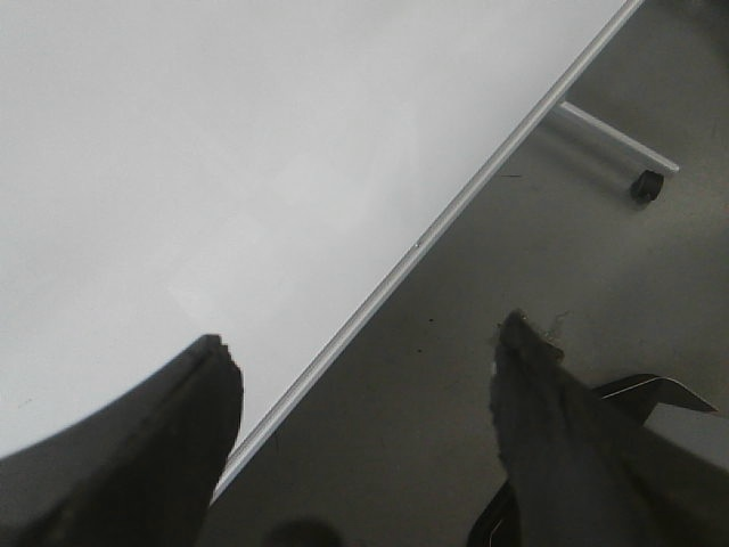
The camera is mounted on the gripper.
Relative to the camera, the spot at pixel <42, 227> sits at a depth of thirty centimetres.
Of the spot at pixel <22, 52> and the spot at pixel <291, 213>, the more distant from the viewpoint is the spot at pixel <291, 213>.
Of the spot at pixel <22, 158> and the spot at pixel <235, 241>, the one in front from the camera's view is the spot at pixel <22, 158>.
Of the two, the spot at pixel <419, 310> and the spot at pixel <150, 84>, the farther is the spot at pixel <419, 310>.
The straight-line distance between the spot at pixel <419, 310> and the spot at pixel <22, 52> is ninety-six centimetres.
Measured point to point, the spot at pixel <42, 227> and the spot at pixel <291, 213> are sixteen centimetres apart.
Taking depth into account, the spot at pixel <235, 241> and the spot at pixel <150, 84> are eleven centimetres apart.
